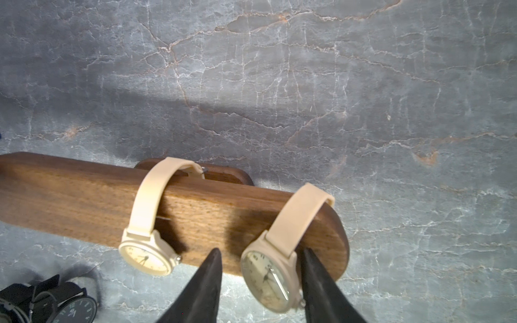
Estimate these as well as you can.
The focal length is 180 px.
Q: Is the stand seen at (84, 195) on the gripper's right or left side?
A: left
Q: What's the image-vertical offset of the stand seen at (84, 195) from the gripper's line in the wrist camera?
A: up: 0.7 inches
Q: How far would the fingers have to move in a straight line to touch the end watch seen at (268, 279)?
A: approx. 0.6 inches
